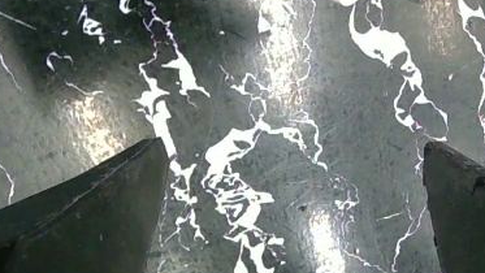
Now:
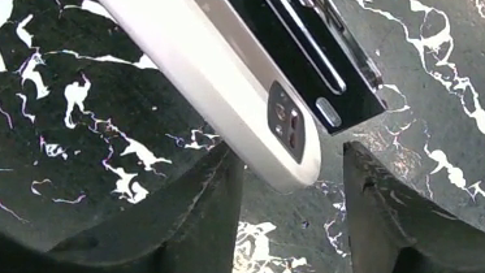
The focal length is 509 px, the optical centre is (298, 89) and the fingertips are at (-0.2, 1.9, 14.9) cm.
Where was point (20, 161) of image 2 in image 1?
[47, 23]
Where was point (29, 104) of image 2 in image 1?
out of view
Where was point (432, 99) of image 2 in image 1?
[467, 141]
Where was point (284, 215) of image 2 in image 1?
[287, 193]
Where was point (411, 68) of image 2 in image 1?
[468, 105]
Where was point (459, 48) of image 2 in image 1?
out of view
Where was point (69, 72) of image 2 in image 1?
out of view
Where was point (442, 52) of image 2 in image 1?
out of view
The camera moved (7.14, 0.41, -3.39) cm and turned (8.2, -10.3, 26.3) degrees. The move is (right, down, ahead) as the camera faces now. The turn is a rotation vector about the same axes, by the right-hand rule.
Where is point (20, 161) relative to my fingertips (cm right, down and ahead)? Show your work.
In image 1: (47, 23)
Lens distortion: small
Corrected for the turn = (47, 23) rotated by (-8.2, 10.3, -26.3) degrees = (162, 187)
Parallax in x = 162 - 20 = 142 px
Pixels from centre = 162 - 298 = -136 px
Depth = (focal length * move right - pixels from centre * move ahead) / parallax = (509 * 7.14 - (-136) * (-3.39)) / 142 = (3634.26 - 461.04) / 142 = 3173.22 / 142 = 22.3 cm
Right of the camera = (x - centre x) * depth / focal length = (20 - 298) * 22.3 / 509 = -12.2 cm
Down from the camera = (y - centre y) * depth / focal length = (161 - 89) * 22.3 / 509 = 3.2 cm
From the fingertips = (right, down, depth) - fingertips = (-12.2, 3.2, 22.3) - (-0.2, 1.9, 14.9) = (-12.0, 1.3, 7.4) cm
Between the fingers? no
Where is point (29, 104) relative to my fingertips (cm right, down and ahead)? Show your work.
In image 1: out of view, so can't triangulate
Estimated depth ~ 22.0 cm
Right of the camera ~ -11.8 cm
Down from the camera ~ 0.7 cm
From the fingertips = (right, down, depth) - fingertips = (-11.8, 0.7, 22.0) - (-0.2, 1.9, 14.9) = (-11.6, -1.2, 7.1) cm
Between the fingers? no
